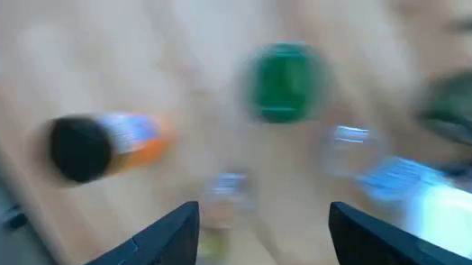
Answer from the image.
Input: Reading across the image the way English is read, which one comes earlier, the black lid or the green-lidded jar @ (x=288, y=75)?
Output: the black lid
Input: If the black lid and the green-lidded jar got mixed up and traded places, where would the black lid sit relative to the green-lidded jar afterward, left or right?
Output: right
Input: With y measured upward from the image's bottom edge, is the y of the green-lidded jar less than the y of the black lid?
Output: no
